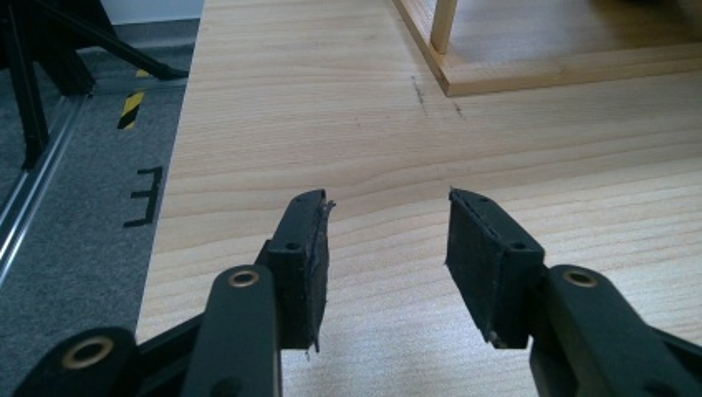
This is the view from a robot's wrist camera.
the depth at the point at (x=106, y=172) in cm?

96.0 cm

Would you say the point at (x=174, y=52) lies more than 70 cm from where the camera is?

yes

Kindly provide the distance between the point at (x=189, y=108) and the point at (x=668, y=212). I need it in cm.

27.0 cm

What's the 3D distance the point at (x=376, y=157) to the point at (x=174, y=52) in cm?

132.2 cm

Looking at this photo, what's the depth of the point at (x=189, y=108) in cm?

22.5 cm

